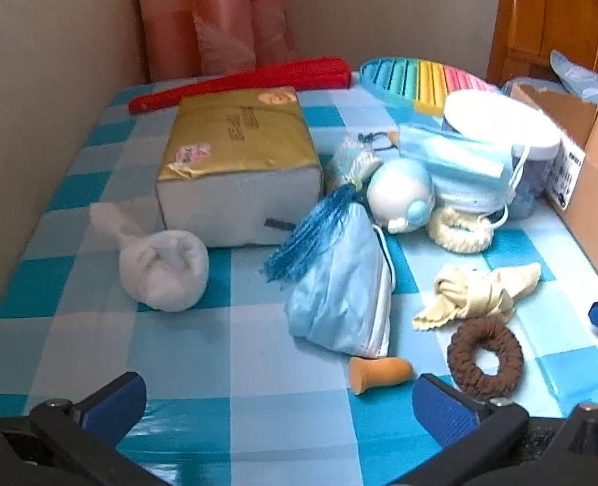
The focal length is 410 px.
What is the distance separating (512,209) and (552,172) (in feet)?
0.207

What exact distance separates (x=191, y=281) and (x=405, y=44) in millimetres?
1213

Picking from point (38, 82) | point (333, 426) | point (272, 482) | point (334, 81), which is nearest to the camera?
point (272, 482)

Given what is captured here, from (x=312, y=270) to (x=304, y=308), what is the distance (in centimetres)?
2.1

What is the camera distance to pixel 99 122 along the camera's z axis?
42.9cm

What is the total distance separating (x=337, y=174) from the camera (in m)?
0.295

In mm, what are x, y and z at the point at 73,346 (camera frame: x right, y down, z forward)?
(-128, 57, 203)

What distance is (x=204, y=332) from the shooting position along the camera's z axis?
214 millimetres

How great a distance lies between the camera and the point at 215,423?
0.173m

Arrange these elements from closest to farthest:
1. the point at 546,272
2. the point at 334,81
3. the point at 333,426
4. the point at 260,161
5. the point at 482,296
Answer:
1. the point at 333,426
2. the point at 482,296
3. the point at 260,161
4. the point at 546,272
5. the point at 334,81

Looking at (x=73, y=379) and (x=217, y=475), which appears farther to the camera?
(x=73, y=379)

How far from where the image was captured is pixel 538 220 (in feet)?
0.988

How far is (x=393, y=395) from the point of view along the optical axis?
0.611 ft

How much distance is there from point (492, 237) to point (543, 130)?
3.90 inches

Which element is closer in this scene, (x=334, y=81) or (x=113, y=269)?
(x=113, y=269)

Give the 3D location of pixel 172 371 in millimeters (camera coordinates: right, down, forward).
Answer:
(-64, 65, 194)

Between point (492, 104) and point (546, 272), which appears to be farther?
point (492, 104)

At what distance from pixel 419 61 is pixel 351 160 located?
1.295 feet

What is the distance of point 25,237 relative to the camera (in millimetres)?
270

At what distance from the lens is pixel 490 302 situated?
20.6 cm

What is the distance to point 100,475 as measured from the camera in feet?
0.194

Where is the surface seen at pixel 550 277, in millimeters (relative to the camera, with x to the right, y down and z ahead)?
(179, 20, 251)

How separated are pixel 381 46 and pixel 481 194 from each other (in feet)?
3.548
